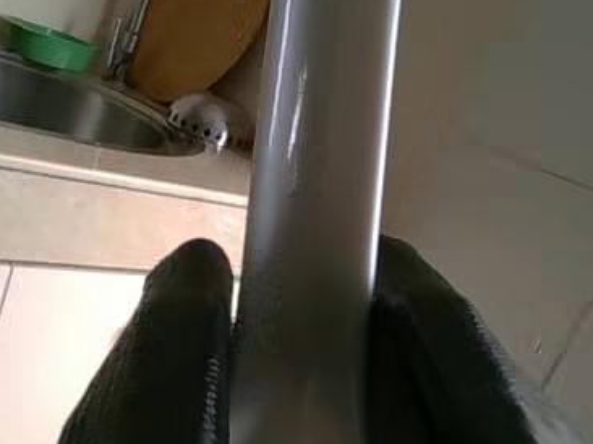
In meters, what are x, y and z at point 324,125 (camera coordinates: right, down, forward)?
(0.004, -0.013, 0.087)

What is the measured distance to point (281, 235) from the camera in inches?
3.37

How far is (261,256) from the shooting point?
86 mm

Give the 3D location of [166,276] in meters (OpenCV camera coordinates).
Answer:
(-0.017, 0.007, 0.084)

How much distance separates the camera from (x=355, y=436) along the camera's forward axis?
8.5 centimetres

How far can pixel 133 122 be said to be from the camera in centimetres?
84.3

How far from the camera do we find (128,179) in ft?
1.66

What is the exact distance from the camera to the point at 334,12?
0.09 m

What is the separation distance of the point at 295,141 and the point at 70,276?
0.46 metres

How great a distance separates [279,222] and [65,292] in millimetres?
465

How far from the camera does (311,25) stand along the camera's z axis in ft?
0.29

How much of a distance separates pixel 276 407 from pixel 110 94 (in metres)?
0.85

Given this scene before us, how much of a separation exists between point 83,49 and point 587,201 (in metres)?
0.67

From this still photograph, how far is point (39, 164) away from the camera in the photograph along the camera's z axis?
451 mm

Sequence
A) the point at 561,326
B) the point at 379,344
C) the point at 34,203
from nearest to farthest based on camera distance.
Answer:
the point at 379,344
the point at 34,203
the point at 561,326

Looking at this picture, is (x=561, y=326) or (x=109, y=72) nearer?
(x=561, y=326)

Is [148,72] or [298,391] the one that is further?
[148,72]

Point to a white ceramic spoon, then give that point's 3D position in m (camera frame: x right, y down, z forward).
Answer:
[319,159], at (0.003, -0.008, 0.086)
